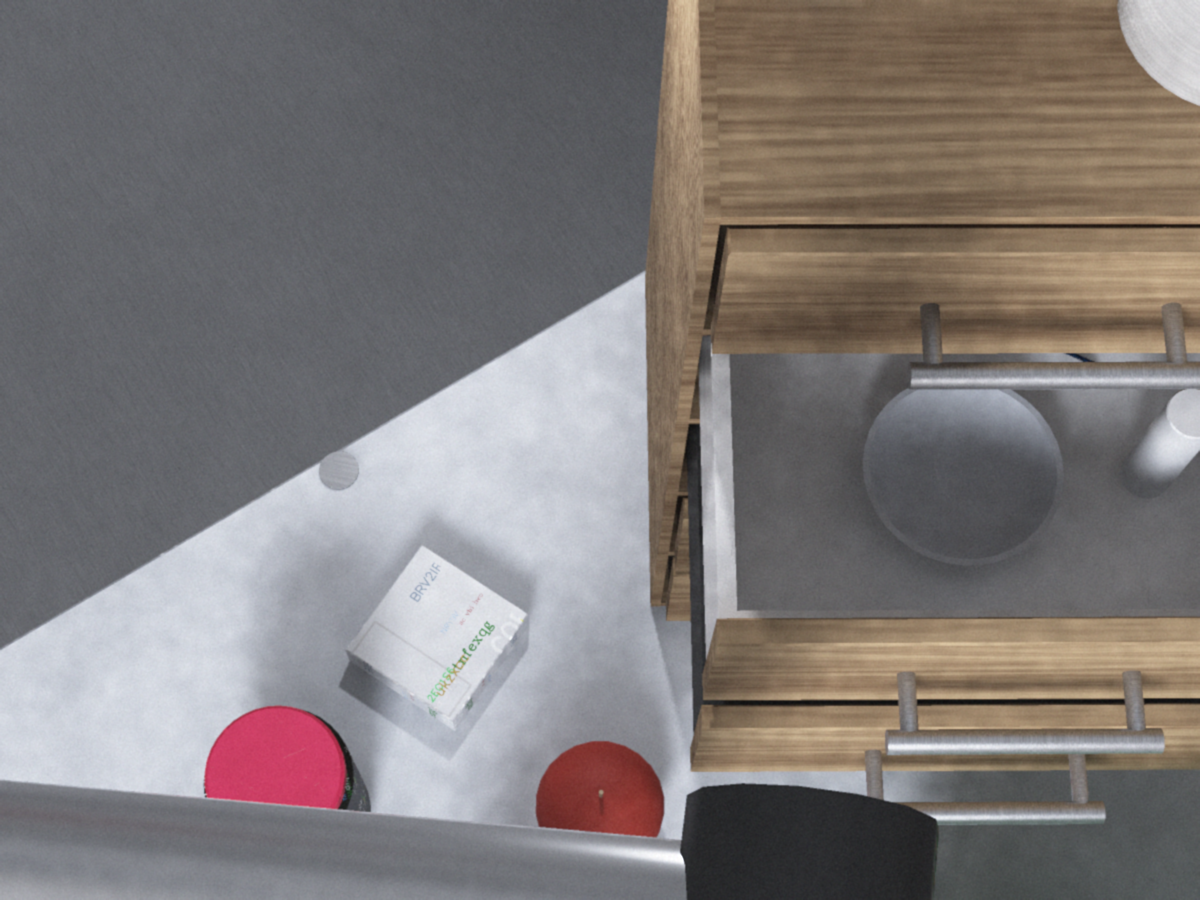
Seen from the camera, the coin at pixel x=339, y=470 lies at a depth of 135 cm.
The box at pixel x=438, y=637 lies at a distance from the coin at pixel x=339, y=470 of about 14 cm.
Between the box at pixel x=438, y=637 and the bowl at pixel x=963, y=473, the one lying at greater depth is the box.
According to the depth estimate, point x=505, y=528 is 134 cm from the camera.
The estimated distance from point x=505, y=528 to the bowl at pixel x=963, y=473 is 42 cm.
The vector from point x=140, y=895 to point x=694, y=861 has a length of 19 cm.
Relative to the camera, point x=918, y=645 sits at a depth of 87 cm.
